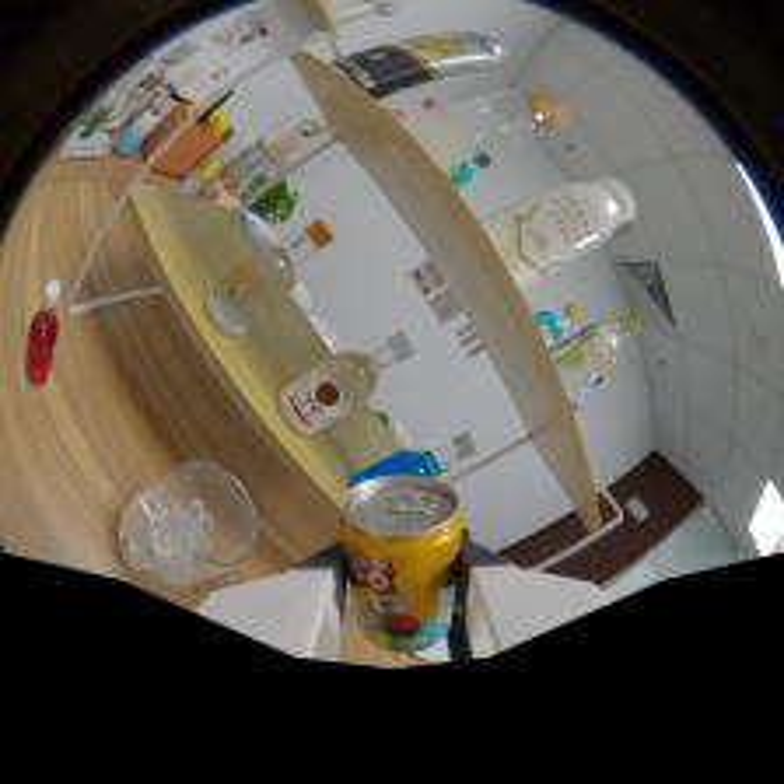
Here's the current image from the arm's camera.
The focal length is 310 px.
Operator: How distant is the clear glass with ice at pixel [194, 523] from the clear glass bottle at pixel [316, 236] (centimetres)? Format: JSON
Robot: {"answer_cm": 22}
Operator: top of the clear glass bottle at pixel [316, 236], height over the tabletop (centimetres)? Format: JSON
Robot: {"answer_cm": 25}
